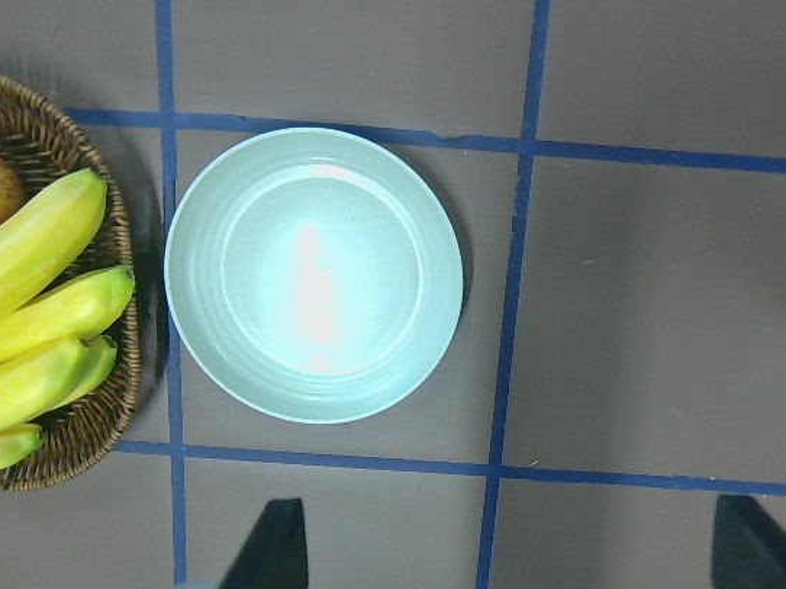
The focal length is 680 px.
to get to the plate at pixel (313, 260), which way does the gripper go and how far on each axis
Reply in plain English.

Should be 11.8 centimetres to the left, 3.3 centimetres up and 31.5 centimetres forward.

